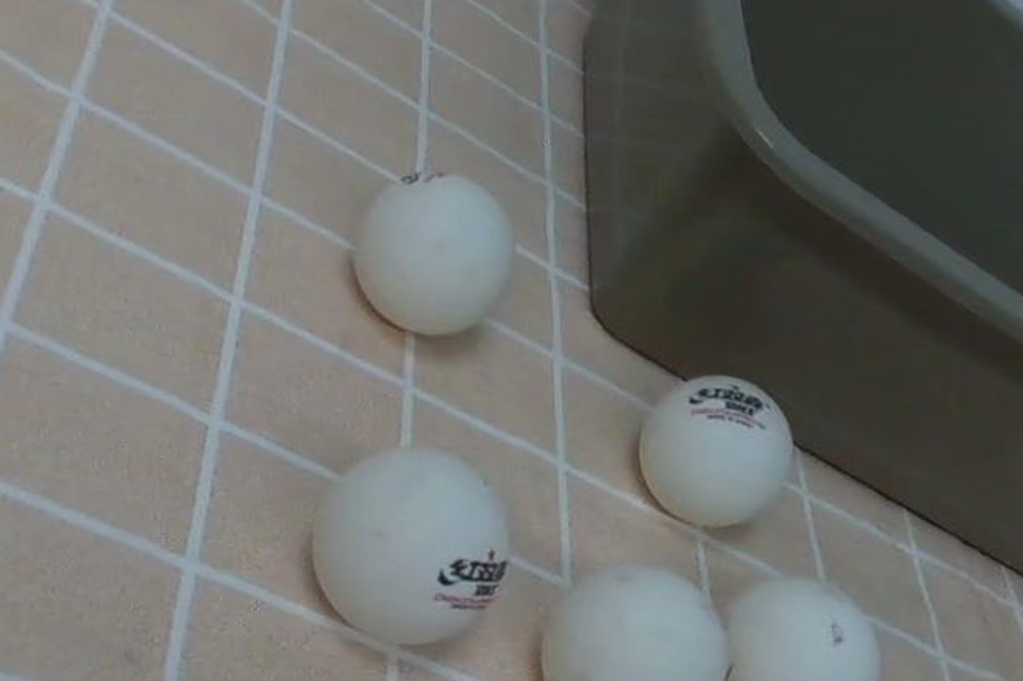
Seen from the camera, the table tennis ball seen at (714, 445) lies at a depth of 0.379 metres.
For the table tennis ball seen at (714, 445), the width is 0.039 metres.
